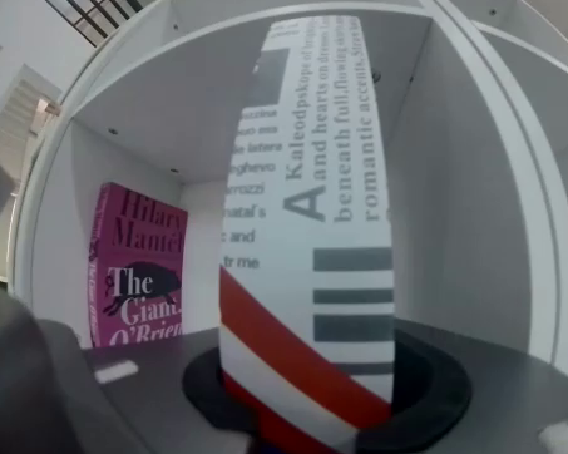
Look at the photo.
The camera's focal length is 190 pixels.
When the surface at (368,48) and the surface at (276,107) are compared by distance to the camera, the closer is the surface at (276,107).
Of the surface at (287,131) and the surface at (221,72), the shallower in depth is the surface at (287,131).
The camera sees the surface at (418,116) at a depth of eleven centimetres.
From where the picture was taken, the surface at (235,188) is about seven centimetres away.
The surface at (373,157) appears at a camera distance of six centimetres.
